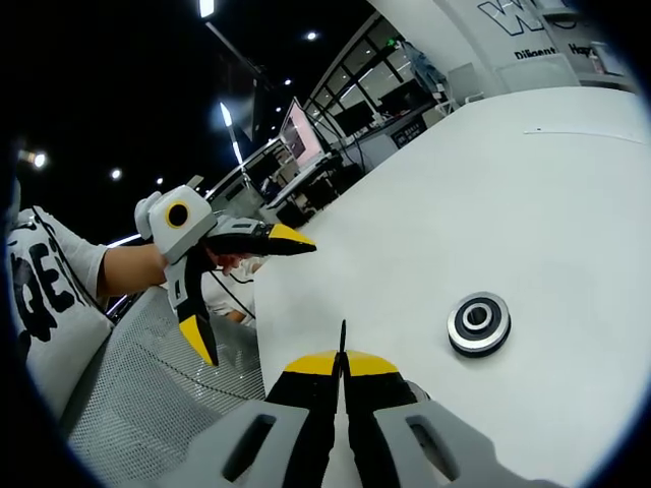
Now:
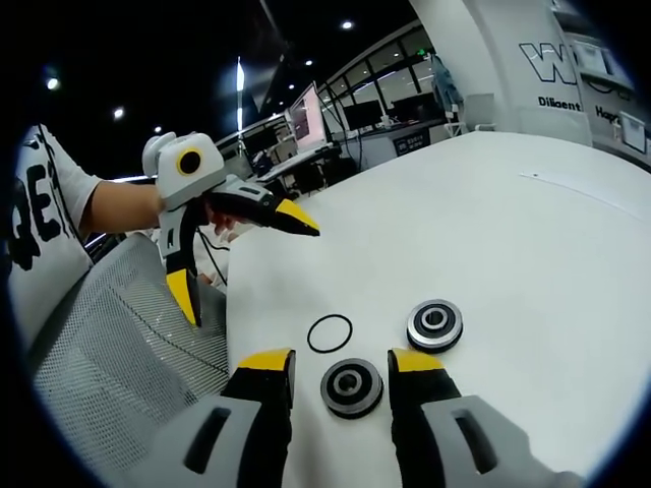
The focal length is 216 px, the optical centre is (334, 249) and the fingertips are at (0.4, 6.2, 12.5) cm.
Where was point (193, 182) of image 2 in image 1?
[187, 232]
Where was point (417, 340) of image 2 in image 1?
[461, 345]
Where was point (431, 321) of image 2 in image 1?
[474, 321]
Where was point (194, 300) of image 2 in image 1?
[209, 342]
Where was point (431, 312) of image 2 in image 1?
[472, 310]
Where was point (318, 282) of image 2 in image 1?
[342, 298]
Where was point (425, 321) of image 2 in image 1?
[467, 322]
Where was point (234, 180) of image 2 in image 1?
[225, 220]
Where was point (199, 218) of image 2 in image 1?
[203, 264]
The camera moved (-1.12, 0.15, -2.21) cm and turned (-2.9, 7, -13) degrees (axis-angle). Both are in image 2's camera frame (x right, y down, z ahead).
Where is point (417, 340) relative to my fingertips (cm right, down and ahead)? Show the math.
Match in image 1: (461, 345)
Lens distortion: too large to triangulate
Depth ≈ 13.4 cm
Right of the camera ≈ 5.8 cm
Down from the camera ≈ 6.3 cm
Offset = (right, down, depth) - fingertips = (5.8, 6.3, 13.4) - (0.4, 6.2, 12.5) = (5.4, 0.1, 0.9) cm
Is that point where the fingertips would close? no
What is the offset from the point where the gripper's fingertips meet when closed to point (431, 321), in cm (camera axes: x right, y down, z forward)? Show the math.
Match in image 1: (474, 321)
Lens distortion: too large to triangulate
Depth ≈ 14.0 cm
Right of the camera ≈ 7.1 cm
Down from the camera ≈ 5.2 cm
Offset = (right, down, depth) - fingertips = (7.1, 5.2, 14.0) - (0.4, 6.2, 12.5) = (6.7, -1.0, 1.5) cm
Is that point where the fingertips would close? no
